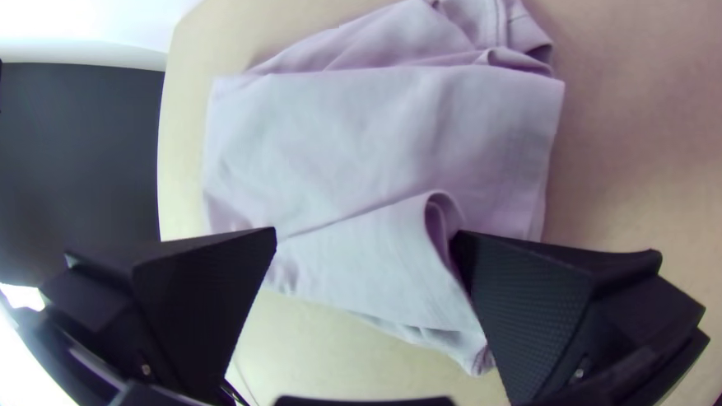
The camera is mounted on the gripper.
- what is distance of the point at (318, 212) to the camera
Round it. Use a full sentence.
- The camera is separated from the point at (318, 212) by 15 cm.
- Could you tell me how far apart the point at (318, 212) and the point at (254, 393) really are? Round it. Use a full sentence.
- The distance of the point at (318, 212) from the point at (254, 393) is about 45 cm.
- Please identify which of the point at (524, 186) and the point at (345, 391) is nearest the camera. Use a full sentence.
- For the point at (524, 186) versus the point at (345, 391), closer to the camera is the point at (524, 186).
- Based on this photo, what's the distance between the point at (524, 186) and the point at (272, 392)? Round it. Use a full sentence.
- From the point at (524, 186) to the point at (272, 392) it is 43 cm.
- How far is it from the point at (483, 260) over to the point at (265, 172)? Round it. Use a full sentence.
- The segment joining the point at (483, 260) and the point at (265, 172) has a length of 13 cm.
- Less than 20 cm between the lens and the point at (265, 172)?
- Yes
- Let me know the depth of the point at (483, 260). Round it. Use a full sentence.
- The range from the camera to the point at (483, 260) is 8 cm.
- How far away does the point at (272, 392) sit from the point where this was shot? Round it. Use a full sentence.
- Relative to the camera, the point at (272, 392) sits at a depth of 34 cm.
